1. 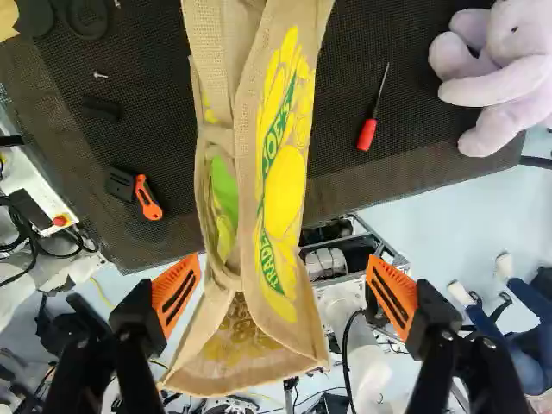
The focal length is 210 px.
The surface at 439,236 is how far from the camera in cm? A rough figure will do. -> approximately 143 centimetres
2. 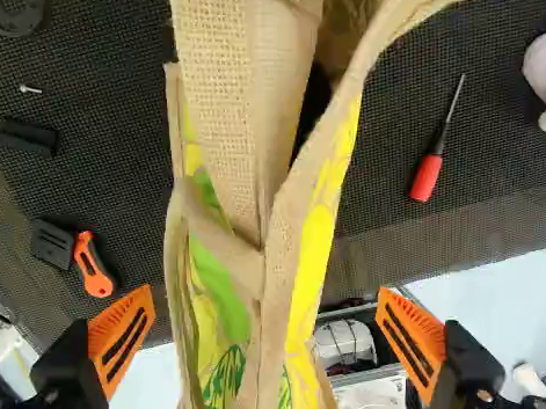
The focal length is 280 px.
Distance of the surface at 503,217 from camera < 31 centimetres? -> no
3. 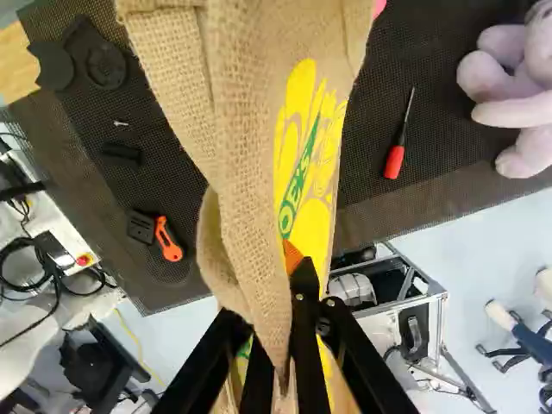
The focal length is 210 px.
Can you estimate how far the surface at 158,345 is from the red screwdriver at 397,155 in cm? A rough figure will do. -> approximately 180 centimetres
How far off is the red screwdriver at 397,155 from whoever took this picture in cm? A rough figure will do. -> approximately 40 centimetres
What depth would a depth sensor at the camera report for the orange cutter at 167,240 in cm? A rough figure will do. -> approximately 44 centimetres
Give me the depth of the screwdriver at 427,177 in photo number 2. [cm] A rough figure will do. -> approximately 39 centimetres
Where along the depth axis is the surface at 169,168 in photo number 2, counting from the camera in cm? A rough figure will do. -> approximately 38 centimetres
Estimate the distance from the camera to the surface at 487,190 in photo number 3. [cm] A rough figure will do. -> approximately 46 centimetres
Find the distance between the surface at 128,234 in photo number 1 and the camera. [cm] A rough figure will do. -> approximately 49 centimetres
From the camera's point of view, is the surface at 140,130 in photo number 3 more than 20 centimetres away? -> yes
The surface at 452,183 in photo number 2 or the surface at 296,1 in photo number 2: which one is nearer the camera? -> the surface at 296,1 in photo number 2
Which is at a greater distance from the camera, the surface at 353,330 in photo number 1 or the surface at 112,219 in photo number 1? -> the surface at 353,330 in photo number 1
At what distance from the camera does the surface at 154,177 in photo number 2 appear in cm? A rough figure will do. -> approximately 38 centimetres
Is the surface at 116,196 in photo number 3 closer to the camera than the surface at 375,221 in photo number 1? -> yes
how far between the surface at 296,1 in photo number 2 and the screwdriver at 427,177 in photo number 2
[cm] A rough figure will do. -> approximately 35 centimetres
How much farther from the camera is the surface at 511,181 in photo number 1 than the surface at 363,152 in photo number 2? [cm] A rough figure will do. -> 92 centimetres
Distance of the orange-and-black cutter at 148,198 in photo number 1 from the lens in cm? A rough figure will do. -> approximately 45 centimetres
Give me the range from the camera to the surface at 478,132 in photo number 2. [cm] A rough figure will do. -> approximately 41 centimetres
